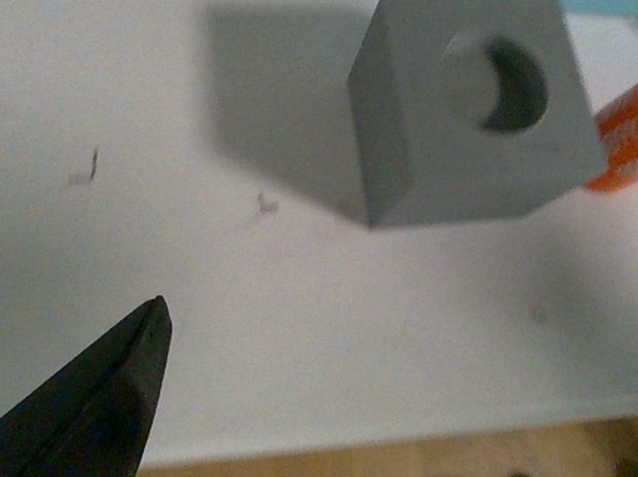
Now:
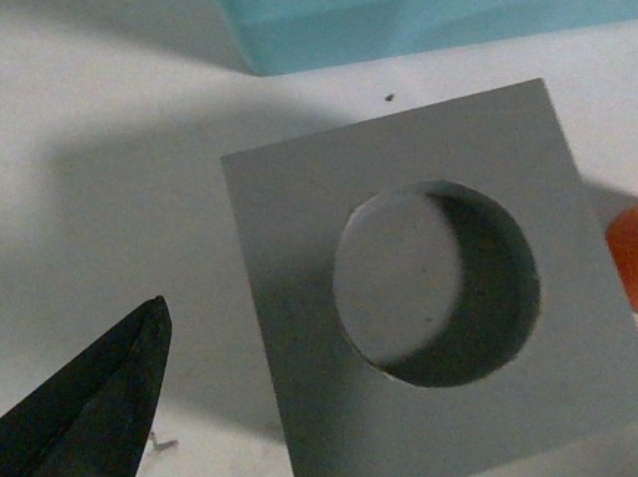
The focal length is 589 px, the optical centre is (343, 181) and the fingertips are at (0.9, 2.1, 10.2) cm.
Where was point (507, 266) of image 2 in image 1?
[523, 95]
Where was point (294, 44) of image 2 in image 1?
out of view
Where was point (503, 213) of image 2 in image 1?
[530, 58]
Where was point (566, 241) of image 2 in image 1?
[565, 76]
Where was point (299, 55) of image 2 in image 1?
out of view
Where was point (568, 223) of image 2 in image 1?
[566, 68]
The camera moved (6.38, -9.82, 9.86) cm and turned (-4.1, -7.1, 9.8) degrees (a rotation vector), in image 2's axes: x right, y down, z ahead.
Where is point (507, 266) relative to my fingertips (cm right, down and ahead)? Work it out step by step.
In image 1: (523, 95)
Lens distortion: small
Corrected for the turn = (523, 95) rotated by (4.1, 7.1, -9.8) degrees = (587, 9)
Parallax in y = 9 − 266 = -257 px
Pixels from centre = 9 − 181 = -172 px
Depth = (focal length × move down − pixels from centre × move ahead) / parallax = (589 × (-9.82) − (-172) × 9.86) / (-257) = (-5783.98 − (-1695.92)) / (-257) = -4088.06 / (-257) = 15.9 cm
Right of the camera = (x − centre x) × depth / focal length = (507 − 343) × 15.9 / 589 = 4.4 cm
Down from the camera = (y − centre y) × depth / focal length = (266 − 181) × 15.9 / 589 = 2.3 cm
Offset = (right, down, depth) − fingertips = (4.4, 2.3, 15.9) − (0.9, 2.1, 10.2) = (3.5, 0.2, 5.7) cm
Between the fingers? no
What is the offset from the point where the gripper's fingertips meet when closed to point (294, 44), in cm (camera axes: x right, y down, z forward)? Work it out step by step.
In image 1: out of view, so can't triangulate
Depth ≈ 21.5 cm
Right of the camera = (x − centre x) × depth / focal length = (294 − 343) × 21.5 / 589 = -1.8 cm
Down from the camera = (y − centre y) × depth / focal length = (44 − 181) × 21.5 / 589 = -5.0 cm
Offset = (right, down, depth) − fingertips = (-1.8, -5.0, 21.5) − (0.9, 2.1, 10.2) = (-2.7, -7.1, 11.3) cm
Between the fingers? no
